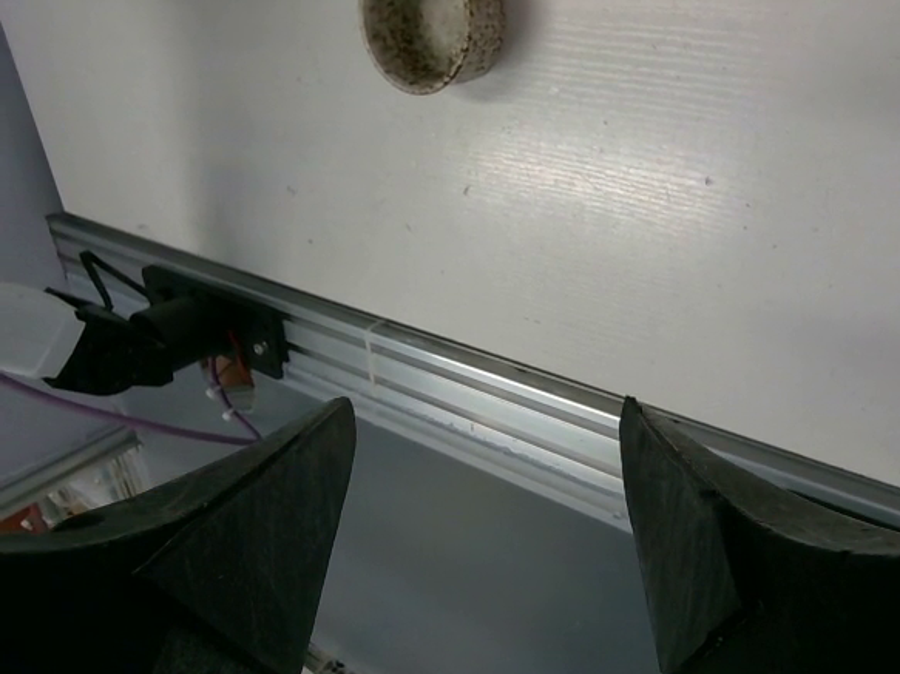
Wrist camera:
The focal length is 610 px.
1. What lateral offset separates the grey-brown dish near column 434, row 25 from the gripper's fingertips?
0.036 metres left.
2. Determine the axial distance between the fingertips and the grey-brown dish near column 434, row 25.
0.266 metres.
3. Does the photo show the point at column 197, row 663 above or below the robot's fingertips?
Below.
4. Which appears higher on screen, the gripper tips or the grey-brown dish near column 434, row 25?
The grey-brown dish near column 434, row 25.
